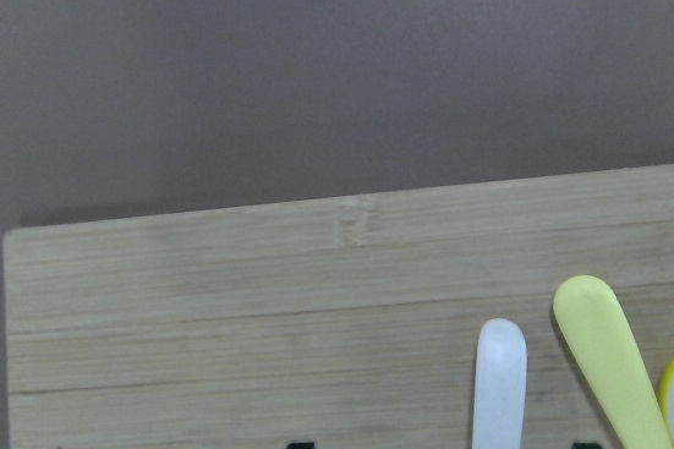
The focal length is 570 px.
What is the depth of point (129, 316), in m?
0.217
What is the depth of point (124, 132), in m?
0.242
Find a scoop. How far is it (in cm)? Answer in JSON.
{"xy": [588, 311], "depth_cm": 19.6}
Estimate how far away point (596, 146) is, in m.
0.225
